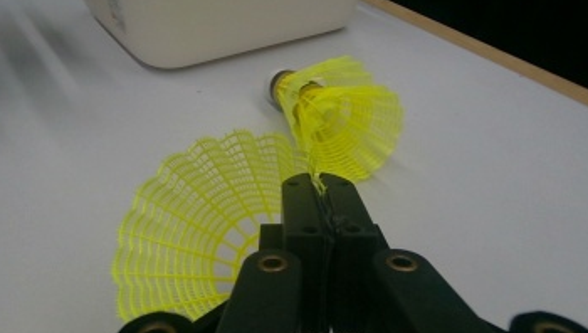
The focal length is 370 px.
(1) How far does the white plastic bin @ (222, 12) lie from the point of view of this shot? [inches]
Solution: Around 11.3 in.
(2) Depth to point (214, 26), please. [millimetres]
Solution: Point (214, 26) sits about 290 mm away.
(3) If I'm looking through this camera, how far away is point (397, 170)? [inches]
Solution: Maybe 9.6 in.
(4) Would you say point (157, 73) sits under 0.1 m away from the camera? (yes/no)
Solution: No.
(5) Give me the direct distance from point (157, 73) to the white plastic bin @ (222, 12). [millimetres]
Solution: It's about 71 mm.
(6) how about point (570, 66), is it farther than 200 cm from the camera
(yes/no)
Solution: No.
